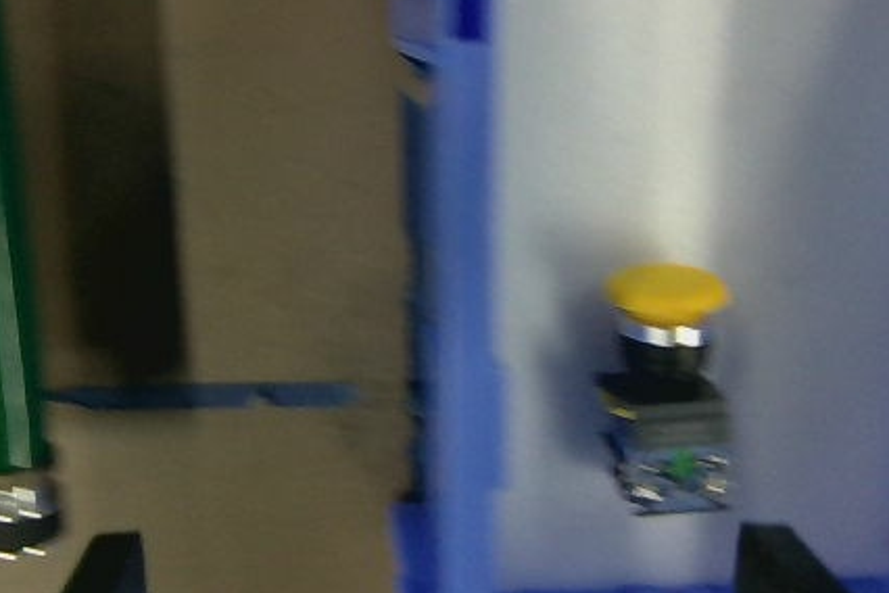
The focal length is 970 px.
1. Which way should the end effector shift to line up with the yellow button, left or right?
right
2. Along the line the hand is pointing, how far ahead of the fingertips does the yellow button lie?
7.0 inches
